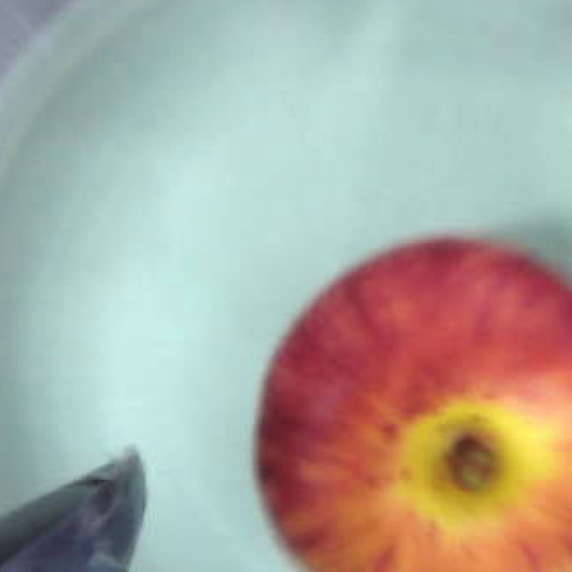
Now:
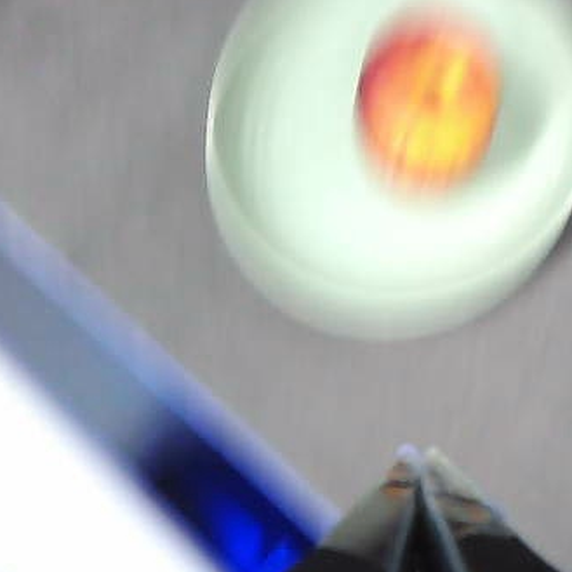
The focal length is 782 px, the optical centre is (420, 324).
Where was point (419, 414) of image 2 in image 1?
out of view
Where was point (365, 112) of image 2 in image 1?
[300, 504]
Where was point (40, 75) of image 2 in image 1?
out of view
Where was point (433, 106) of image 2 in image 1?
[501, 517]
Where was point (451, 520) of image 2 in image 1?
on the gripper
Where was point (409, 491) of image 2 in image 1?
on the gripper
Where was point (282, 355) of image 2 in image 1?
out of view
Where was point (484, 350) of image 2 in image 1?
out of view
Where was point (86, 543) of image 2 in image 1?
out of view
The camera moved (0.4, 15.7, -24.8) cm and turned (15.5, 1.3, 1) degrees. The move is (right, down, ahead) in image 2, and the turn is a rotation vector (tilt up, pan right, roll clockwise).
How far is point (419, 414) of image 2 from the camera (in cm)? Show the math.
Match in image 1: out of view, so can't triangulate
Depth ≈ 39.2 cm
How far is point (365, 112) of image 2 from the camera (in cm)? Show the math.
Match in image 1: (300, 504)
Lens distortion: small
With the camera's turn undone = (300, 504) rotated by (-15.5, -1.3, -1) degrees = (273, 752)
Shift in y = 752 − 112 = 640 px
Pixels from centre = 752 − 324 = 428 px
Depth = (focal length × move down − pixels from centre × move ahead) ÷ shift = (782 × 15.7 − 428 × (-24.8)) ÷ 640 = (12277.4 − (-10614.4)) ÷ 640 = 22891.8 ÷ 640 = 35.8 cm
